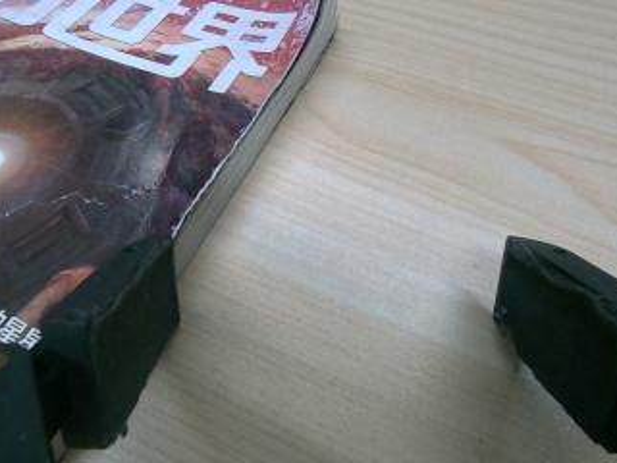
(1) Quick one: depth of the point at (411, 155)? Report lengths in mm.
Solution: 124 millimeters
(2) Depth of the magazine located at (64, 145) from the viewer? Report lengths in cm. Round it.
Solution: 11 centimeters
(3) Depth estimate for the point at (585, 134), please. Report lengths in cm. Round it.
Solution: 13 centimeters
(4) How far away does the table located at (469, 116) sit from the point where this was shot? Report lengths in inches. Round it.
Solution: 5 inches
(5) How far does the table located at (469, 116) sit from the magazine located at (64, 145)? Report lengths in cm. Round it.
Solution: 12 centimeters
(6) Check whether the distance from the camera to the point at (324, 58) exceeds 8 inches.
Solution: No
